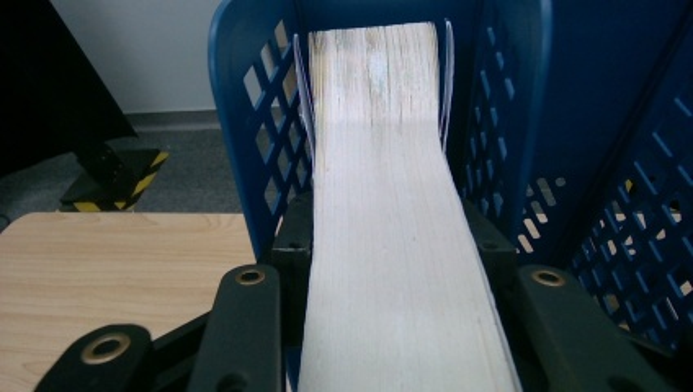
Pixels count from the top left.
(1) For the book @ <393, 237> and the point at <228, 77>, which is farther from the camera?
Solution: the point at <228, 77>
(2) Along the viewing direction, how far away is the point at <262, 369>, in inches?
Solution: about 1.9 inches
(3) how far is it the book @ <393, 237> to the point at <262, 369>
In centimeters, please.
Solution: about 4.2 centimeters
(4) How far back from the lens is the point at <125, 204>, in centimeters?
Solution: about 135.1 centimeters
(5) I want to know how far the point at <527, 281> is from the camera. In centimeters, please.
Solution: about 6.9 centimeters
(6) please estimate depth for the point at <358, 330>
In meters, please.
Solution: about 0.067 meters
